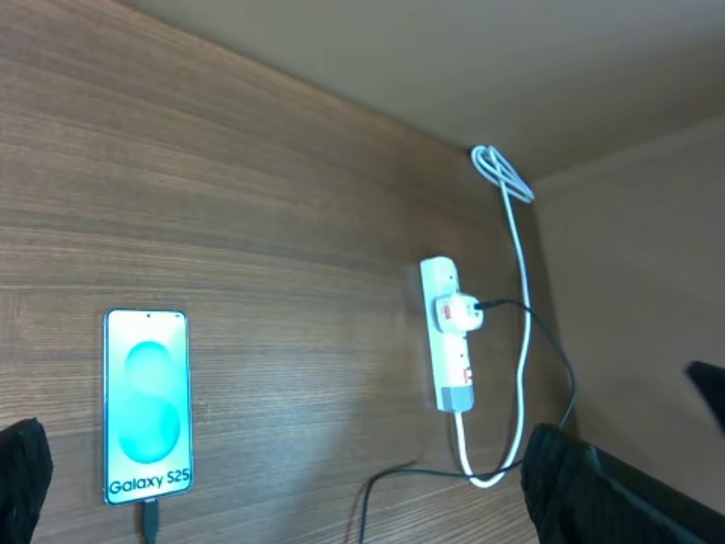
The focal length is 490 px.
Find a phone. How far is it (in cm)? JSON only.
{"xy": [147, 408], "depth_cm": 38.4}
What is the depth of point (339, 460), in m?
0.504
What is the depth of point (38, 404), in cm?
34.1
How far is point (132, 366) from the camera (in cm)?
38.5
